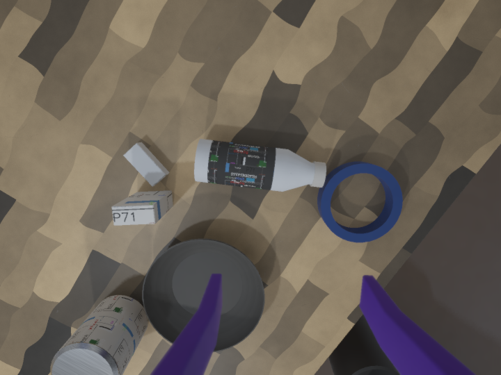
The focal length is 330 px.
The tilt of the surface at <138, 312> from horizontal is 90°.
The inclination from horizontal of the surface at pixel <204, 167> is 11°.
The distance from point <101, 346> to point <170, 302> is 106 mm.
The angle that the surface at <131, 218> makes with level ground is 0°.
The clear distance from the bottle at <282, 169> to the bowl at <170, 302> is 68 mm.
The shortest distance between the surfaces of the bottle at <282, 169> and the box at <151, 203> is 40 mm.
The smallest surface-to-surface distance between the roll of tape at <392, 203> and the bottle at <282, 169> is 5 mm.
